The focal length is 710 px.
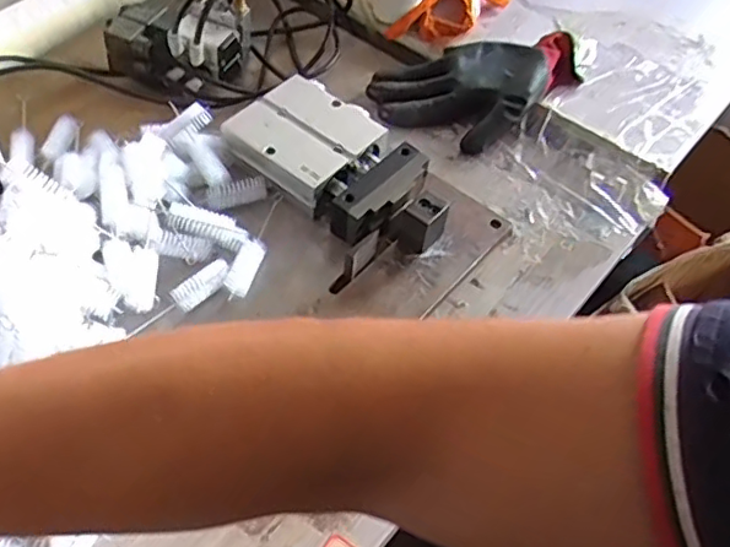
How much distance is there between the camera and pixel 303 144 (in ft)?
1.98

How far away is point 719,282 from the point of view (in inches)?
47.89

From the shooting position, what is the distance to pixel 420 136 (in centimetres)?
69.4

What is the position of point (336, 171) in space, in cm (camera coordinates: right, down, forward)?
(-2.4, -8.5, 58.5)

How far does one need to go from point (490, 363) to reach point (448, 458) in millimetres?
34

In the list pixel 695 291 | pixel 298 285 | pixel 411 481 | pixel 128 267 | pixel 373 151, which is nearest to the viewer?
pixel 411 481

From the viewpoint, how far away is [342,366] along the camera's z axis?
234 mm

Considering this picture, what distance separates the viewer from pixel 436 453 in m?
0.23

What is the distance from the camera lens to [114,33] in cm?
67.8

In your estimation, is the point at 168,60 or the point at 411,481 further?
the point at 168,60

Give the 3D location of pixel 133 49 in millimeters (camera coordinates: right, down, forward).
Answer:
(-219, -212, 659)

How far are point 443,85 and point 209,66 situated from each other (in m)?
0.23

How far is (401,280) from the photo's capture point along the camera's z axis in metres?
0.57

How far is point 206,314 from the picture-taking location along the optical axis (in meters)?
0.53

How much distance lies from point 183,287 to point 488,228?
0.864 feet

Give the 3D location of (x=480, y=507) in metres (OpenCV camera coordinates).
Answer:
(0.038, 0.077, 0.233)

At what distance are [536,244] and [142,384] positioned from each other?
1.487 ft

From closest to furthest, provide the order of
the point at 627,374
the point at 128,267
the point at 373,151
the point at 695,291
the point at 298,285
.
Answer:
1. the point at 627,374
2. the point at 128,267
3. the point at 298,285
4. the point at 373,151
5. the point at 695,291

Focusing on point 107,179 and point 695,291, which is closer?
point 107,179

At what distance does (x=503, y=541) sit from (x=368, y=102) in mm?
542

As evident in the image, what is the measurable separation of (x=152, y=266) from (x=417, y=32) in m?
0.41

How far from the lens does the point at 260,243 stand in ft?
1.85

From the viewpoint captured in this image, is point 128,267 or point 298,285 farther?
point 298,285
